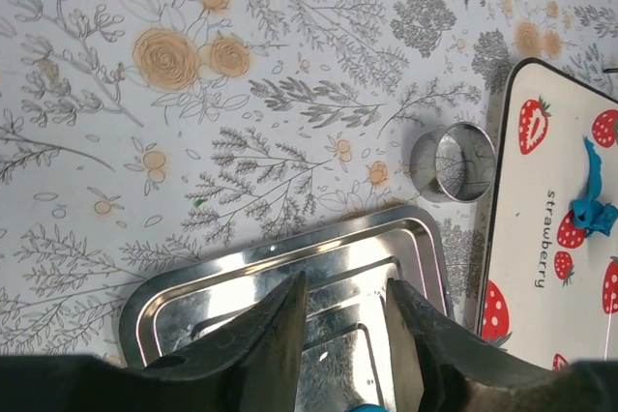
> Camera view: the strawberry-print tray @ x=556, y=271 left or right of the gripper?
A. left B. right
B.
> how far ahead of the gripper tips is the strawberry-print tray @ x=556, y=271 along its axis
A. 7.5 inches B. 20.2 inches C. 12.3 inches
A.
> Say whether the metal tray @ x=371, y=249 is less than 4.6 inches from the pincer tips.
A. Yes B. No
B.
